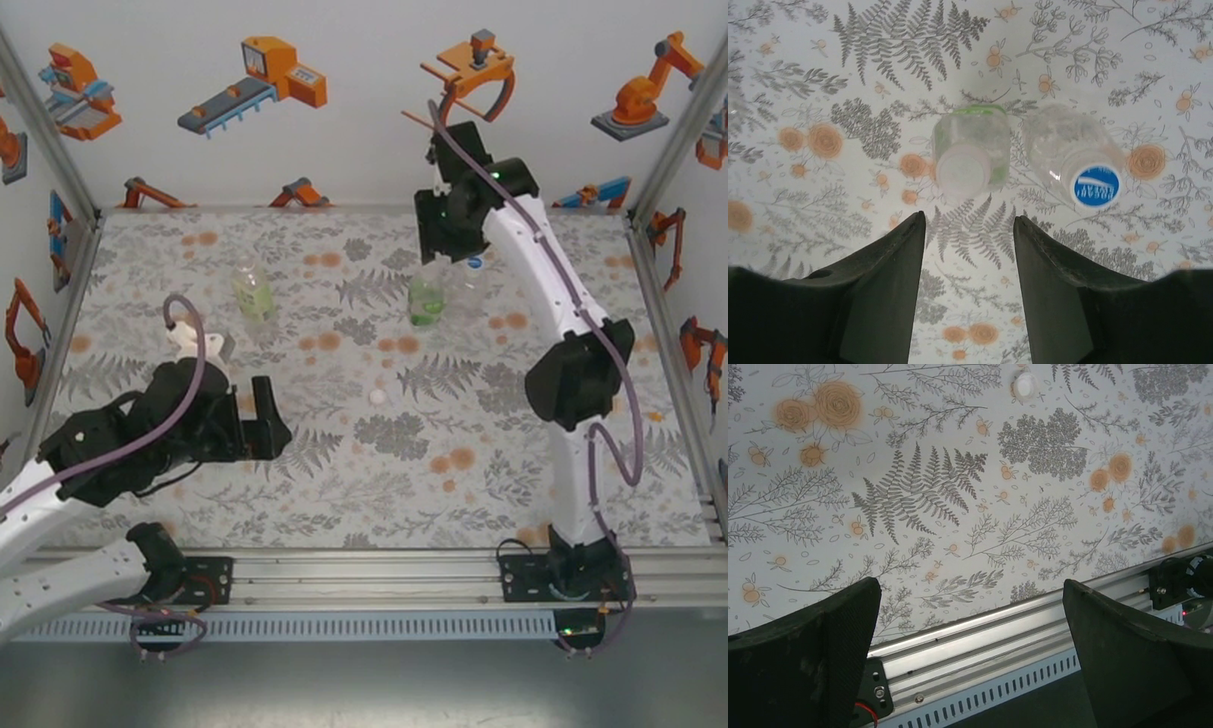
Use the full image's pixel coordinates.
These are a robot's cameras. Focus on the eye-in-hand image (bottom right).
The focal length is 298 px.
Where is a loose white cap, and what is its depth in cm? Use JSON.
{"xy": [1025, 384], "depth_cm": 35.0}
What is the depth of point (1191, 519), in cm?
47.9
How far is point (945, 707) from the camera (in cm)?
37.2
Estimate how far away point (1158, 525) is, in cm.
45.5
